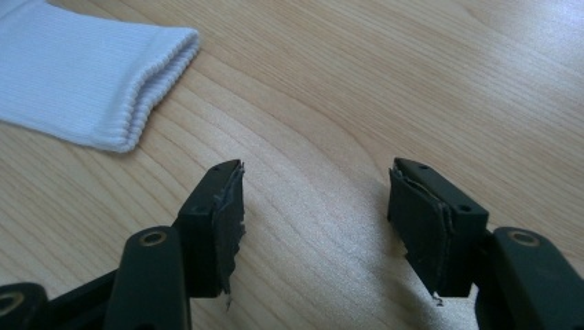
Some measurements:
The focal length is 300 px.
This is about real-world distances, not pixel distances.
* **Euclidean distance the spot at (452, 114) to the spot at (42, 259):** 17.3 cm
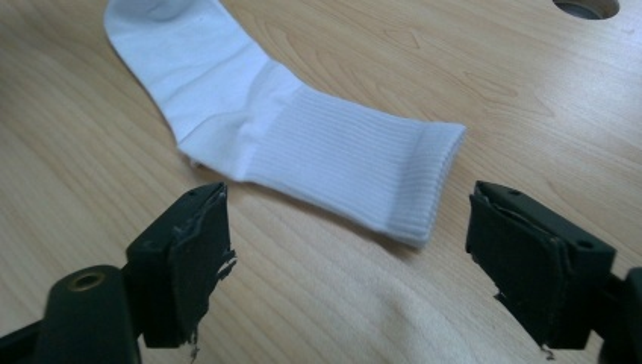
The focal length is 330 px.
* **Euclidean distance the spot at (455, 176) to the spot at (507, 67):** 10.2 cm
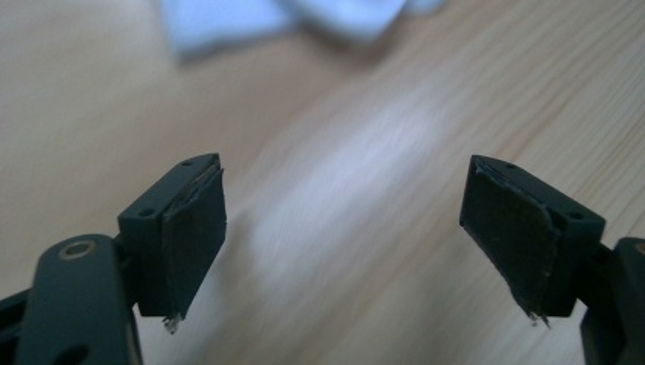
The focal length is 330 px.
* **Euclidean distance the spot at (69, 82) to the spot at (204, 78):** 5.4 cm
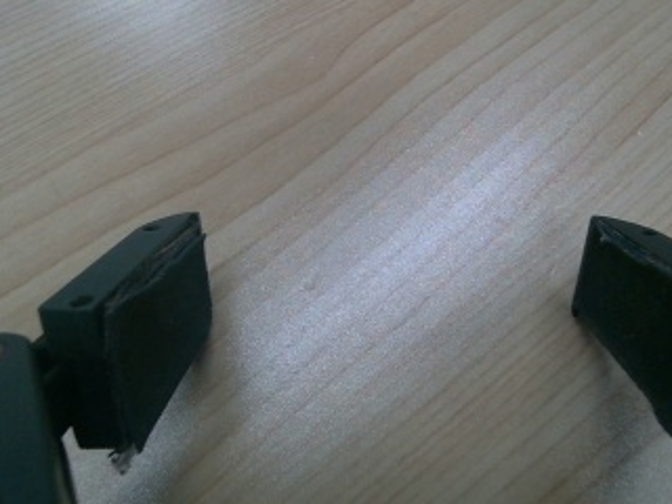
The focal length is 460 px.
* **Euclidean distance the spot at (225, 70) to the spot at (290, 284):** 7.0 cm
